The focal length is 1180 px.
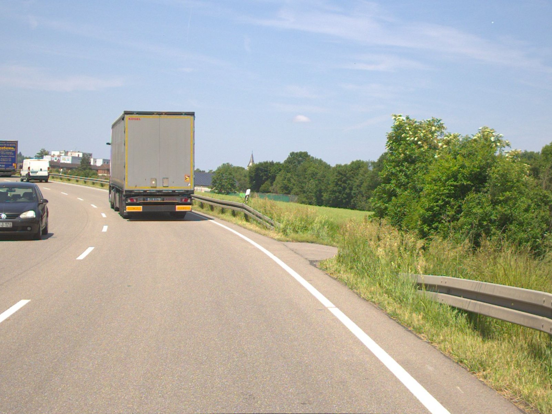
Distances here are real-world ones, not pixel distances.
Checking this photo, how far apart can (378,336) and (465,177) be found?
772 inches

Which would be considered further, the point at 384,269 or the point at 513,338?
the point at 384,269

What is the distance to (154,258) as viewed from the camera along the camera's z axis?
75.5ft

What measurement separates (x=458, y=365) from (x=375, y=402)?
6.59 feet

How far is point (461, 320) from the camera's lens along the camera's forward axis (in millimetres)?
12106

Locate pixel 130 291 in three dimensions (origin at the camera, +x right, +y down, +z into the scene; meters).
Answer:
(-2.04, 1.17, 16.59)

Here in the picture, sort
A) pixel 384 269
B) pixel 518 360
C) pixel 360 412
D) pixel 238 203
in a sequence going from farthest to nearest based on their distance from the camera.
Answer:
pixel 238 203 → pixel 384 269 → pixel 518 360 → pixel 360 412

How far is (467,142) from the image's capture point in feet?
105

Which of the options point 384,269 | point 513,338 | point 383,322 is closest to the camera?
point 513,338

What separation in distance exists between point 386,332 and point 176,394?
13.1 feet

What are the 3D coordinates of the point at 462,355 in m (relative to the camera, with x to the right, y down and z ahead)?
(1.63, 1.29, 10.35)

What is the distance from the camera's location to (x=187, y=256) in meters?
24.0

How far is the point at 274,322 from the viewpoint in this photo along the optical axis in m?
12.9

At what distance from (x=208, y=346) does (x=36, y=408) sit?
3259 millimetres

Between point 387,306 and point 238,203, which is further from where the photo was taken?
point 238,203

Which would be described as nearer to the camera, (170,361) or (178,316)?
(170,361)

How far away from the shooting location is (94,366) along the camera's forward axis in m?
9.81

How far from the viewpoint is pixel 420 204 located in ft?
110

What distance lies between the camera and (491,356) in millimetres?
9766

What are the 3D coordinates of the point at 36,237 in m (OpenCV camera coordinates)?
(-6.24, 0.79, 30.75)

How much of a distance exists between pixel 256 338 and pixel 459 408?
389 centimetres

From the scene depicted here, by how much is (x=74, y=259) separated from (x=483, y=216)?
11.2 meters

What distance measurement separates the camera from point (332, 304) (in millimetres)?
14804
